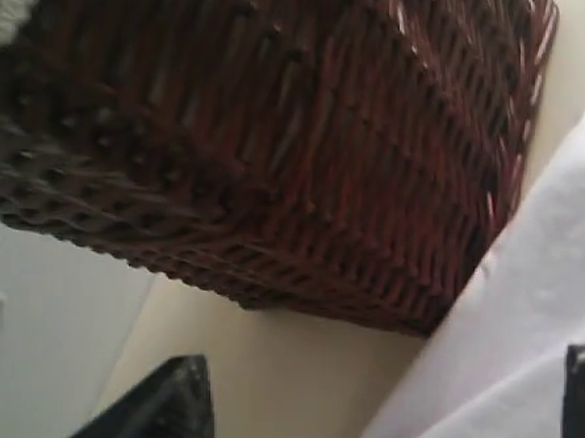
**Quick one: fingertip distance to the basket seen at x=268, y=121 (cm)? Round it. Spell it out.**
Sixteen centimetres.

